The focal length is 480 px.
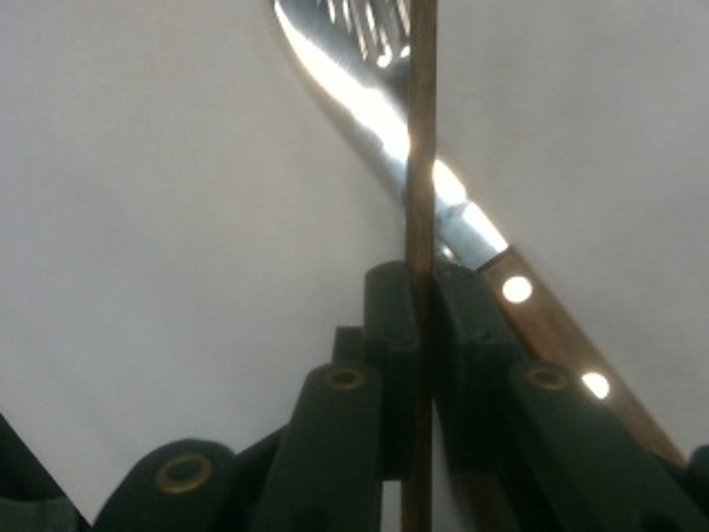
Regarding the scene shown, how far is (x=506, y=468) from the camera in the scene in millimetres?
66

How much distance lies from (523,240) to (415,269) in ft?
0.14

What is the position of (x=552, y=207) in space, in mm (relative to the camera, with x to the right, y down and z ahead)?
(52, -16, 125)

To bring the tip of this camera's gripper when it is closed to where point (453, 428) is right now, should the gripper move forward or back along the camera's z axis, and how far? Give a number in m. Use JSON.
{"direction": "back", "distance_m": 0.037}

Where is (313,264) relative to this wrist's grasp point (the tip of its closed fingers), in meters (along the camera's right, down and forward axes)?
(-0.025, -0.007, 0.020)

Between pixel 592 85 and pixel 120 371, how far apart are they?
5.95 inches

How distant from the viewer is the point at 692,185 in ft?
0.40

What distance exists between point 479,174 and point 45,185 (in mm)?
126

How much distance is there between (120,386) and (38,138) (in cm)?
7.9

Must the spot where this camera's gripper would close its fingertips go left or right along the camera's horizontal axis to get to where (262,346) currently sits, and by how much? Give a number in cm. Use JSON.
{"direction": "left", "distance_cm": 3.9}

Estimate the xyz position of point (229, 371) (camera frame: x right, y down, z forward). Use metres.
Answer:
(-0.033, 0.028, 0.131)

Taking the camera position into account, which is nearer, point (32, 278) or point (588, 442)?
point (588, 442)

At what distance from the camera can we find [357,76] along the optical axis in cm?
13.7

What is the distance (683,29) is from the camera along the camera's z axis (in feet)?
0.41

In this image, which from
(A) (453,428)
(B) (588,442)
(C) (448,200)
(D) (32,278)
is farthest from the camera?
(D) (32,278)

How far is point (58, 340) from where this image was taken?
13.9 centimetres

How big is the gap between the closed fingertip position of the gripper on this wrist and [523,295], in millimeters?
26

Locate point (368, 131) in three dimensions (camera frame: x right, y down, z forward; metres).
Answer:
(0.004, -0.037, 0.134)

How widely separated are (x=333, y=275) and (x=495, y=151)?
0.06 meters

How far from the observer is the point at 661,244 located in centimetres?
12.0

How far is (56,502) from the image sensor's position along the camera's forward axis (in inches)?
5.26

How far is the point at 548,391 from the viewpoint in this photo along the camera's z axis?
6.4 centimetres

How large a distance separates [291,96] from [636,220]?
0.328 feet

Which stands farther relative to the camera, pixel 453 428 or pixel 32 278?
pixel 32 278

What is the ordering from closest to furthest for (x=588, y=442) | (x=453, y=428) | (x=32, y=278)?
(x=588, y=442), (x=453, y=428), (x=32, y=278)

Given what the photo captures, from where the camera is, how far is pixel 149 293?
0.14 meters

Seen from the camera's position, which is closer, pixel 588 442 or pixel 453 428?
pixel 588 442
